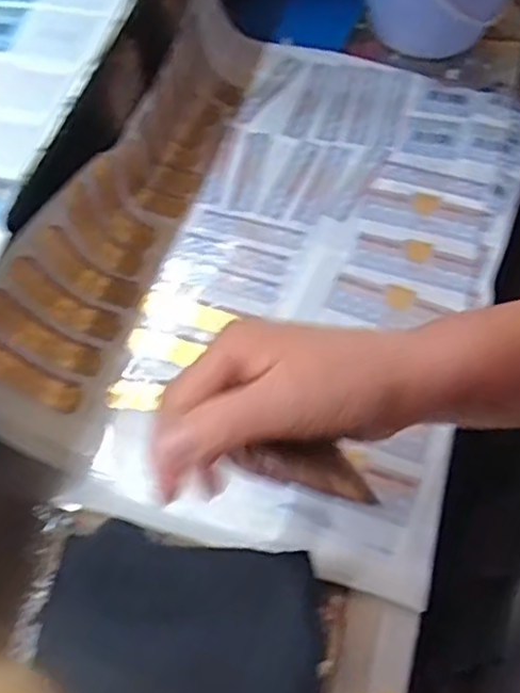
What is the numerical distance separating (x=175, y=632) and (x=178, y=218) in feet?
1.04

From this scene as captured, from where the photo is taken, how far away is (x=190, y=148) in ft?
1.94

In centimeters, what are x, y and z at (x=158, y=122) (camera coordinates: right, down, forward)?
(-7.9, -17.6, 54.8)

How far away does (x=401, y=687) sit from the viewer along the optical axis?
1.270 feet

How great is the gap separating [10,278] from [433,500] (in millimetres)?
313

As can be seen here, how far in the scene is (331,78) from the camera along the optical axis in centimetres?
62.2

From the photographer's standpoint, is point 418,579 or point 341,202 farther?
point 341,202

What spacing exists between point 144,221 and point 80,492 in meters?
0.21

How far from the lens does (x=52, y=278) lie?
0.50 metres

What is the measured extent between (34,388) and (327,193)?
263mm

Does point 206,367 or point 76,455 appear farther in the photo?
point 76,455

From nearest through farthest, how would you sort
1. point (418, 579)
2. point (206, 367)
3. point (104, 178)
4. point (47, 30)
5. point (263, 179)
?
1. point (206, 367)
2. point (418, 579)
3. point (47, 30)
4. point (104, 178)
5. point (263, 179)

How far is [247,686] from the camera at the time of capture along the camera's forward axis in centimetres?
34.9

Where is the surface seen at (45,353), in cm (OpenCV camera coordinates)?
(-14.7, 0.5, 49.0)

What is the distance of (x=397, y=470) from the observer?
44.6 cm

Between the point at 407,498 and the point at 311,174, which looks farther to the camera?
the point at 311,174

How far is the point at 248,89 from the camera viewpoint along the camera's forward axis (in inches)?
24.35

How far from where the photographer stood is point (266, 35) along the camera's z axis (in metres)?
0.65

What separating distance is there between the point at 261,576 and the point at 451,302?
0.24m

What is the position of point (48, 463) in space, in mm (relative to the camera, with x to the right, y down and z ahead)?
(-138, 76, 466)

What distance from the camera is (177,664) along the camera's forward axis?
0.35 metres

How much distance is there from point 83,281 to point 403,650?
0.33 meters

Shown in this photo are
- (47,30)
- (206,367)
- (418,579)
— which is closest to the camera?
(206,367)
